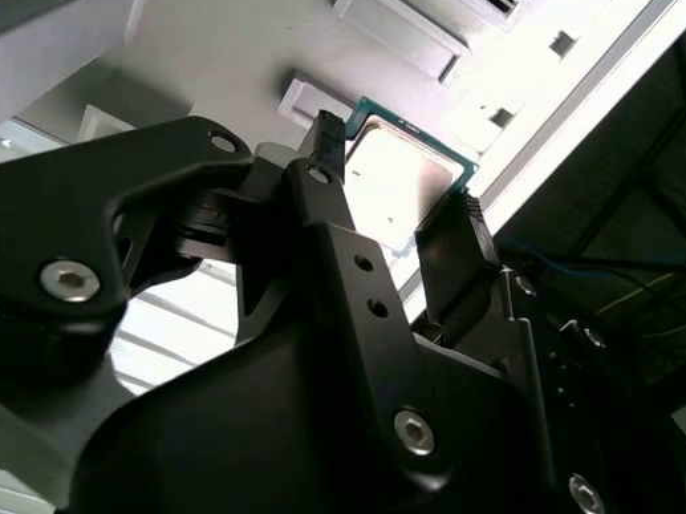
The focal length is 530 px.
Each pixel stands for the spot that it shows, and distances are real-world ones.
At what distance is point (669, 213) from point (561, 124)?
97.0cm

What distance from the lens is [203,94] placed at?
9.48 inches

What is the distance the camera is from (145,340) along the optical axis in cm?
34.5

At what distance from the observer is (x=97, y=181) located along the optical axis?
0.274 feet

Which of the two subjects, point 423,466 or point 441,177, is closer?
point 423,466

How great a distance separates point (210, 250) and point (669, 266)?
3.565 ft

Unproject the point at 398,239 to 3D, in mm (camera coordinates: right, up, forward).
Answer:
(17, 5, 165)

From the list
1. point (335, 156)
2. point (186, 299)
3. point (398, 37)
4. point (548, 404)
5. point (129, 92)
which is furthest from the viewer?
point (186, 299)

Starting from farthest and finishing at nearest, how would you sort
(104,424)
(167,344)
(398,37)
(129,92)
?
(167,344) > (129,92) > (398,37) > (104,424)

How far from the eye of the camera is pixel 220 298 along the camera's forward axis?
32.1 cm

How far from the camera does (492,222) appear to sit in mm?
284

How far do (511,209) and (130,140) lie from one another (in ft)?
0.733

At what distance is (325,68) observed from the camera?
0.764 ft

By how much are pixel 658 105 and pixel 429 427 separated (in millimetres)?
1228

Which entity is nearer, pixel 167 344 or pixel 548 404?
pixel 548 404

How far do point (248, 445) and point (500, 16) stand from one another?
189 mm

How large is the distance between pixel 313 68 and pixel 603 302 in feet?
4.388

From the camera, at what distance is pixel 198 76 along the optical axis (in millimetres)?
236

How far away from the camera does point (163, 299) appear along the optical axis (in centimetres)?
32.3

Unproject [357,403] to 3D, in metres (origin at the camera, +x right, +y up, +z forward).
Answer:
(0.002, -0.019, 0.068)

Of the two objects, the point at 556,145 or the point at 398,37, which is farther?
the point at 556,145

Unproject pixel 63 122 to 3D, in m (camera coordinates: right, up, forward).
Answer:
(-0.133, 0.064, 0.253)

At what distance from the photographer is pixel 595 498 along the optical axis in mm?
73
